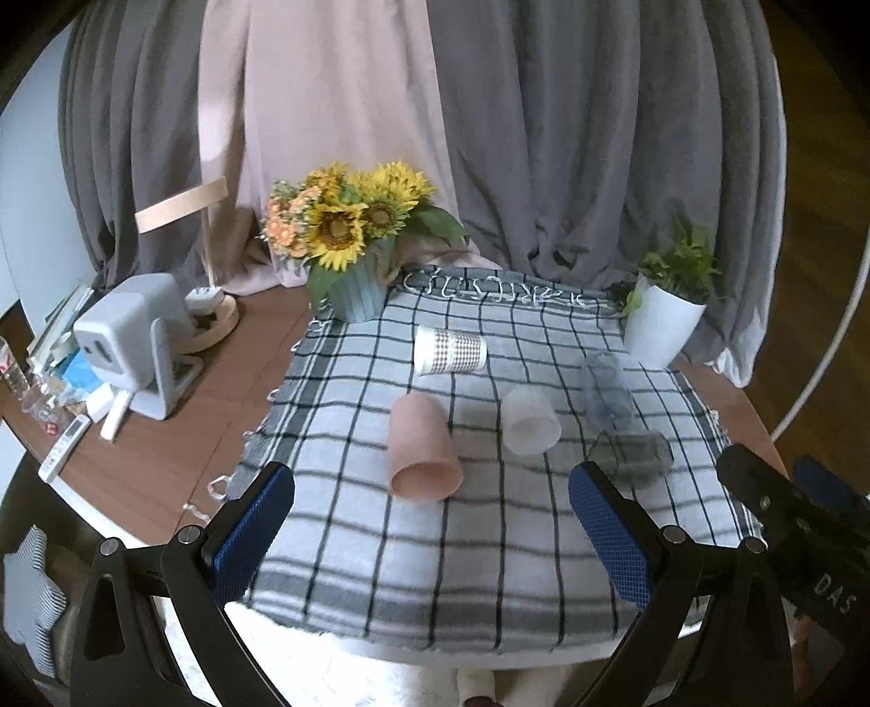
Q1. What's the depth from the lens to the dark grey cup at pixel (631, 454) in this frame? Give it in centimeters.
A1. 31.0 centimeters

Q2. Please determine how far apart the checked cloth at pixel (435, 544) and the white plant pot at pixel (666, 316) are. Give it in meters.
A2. 0.492 meters

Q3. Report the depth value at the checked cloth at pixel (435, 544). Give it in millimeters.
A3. 299 millimeters

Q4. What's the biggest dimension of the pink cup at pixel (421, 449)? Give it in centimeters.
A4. 12.1 centimeters

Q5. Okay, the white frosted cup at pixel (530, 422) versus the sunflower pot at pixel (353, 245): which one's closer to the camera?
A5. the white frosted cup

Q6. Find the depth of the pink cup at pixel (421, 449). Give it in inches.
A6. 12.0 inches

